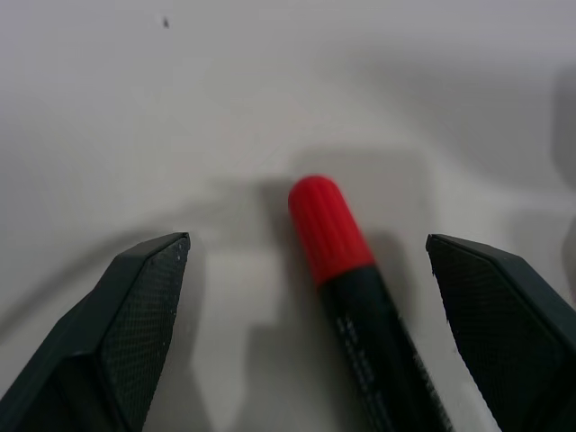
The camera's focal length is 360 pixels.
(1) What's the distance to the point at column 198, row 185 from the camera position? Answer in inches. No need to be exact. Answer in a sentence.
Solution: The image puts the point at column 198, row 185 at a depth of 4 inches.
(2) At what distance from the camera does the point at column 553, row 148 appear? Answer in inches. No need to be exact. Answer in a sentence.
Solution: In this image, the depth of the point at column 553, row 148 is roughly 5 inches.
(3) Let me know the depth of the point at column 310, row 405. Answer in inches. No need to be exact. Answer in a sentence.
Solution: The point at column 310, row 405 is at a depth of 4 inches.
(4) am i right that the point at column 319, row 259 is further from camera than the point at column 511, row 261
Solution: Yes
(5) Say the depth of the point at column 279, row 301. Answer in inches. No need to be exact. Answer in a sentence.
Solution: In this image, the depth of the point at column 279, row 301 is roughly 4 inches.
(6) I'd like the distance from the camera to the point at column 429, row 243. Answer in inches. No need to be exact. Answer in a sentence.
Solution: The distance between the camera and the point at column 429, row 243 comes out to 4 inches.
